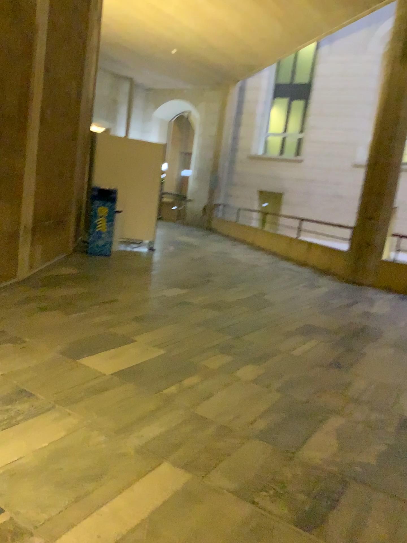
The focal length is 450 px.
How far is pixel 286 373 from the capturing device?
3.07m

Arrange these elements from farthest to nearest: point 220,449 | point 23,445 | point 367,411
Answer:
point 367,411 → point 220,449 → point 23,445

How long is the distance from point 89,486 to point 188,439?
0.54 m

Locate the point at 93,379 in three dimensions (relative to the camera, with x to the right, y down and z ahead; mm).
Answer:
(-625, 651, 2566)

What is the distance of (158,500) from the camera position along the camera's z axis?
164cm

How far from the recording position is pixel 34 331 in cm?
320

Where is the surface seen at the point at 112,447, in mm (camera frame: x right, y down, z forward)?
(-389, 782, 1932)

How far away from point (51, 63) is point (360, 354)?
410 cm

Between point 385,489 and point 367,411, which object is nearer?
point 385,489

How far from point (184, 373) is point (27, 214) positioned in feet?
8.26

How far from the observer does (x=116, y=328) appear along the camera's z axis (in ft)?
11.5

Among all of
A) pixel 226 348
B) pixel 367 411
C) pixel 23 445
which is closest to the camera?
pixel 23 445

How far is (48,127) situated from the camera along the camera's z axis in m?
4.73

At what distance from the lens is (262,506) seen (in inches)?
66.4

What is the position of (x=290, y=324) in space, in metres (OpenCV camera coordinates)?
(0.85, 0.57, 4.37)

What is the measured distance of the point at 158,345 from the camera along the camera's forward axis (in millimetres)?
3293

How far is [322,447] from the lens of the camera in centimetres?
216

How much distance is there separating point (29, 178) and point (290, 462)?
354 centimetres

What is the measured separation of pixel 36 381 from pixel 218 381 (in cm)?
106

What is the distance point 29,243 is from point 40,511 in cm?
348

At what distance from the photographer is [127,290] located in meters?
4.71

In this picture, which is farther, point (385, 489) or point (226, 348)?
point (226, 348)

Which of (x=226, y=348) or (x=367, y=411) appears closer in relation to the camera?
(x=367, y=411)
